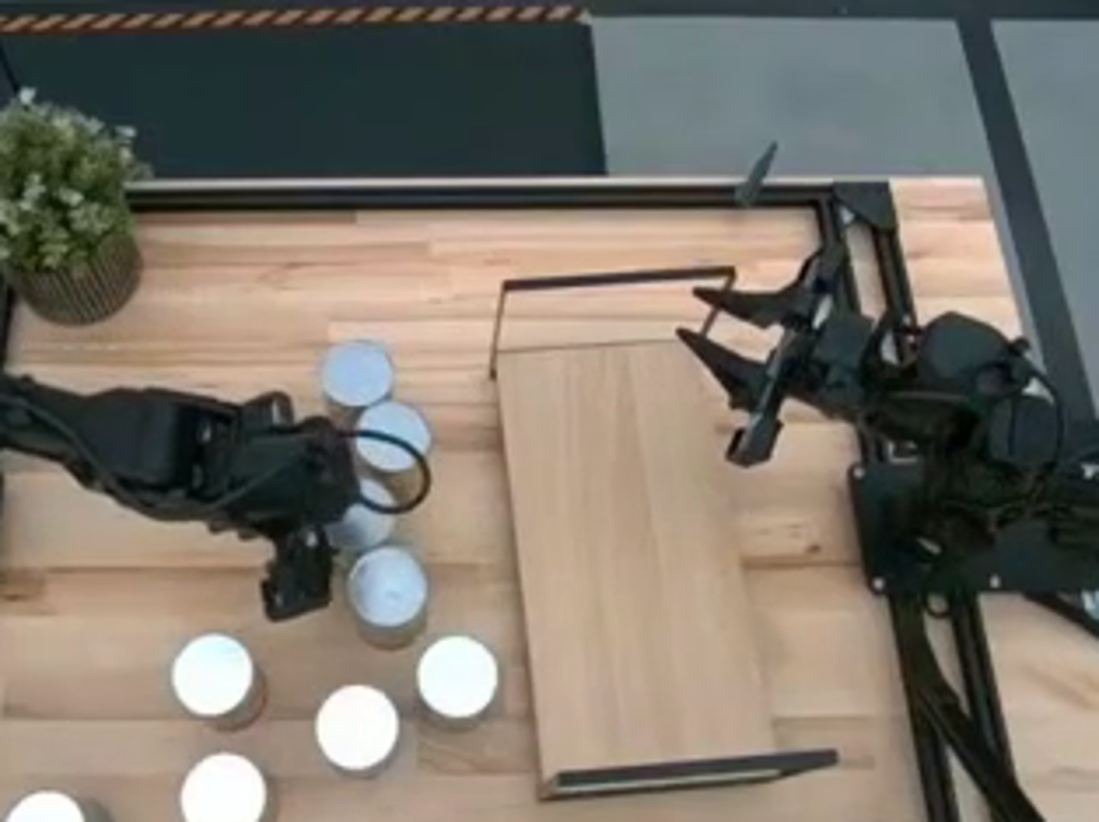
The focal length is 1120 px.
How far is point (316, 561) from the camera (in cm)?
86.1
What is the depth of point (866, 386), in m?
0.838
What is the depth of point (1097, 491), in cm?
87.2
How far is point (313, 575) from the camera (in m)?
0.855
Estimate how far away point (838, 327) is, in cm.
79.5
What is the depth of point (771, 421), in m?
0.828
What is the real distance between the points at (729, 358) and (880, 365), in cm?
11.2
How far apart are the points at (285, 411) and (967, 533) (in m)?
0.574
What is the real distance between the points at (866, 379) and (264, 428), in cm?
46.9
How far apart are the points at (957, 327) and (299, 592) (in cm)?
51.4
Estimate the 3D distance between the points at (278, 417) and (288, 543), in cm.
10.2
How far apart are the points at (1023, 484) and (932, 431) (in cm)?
8.2
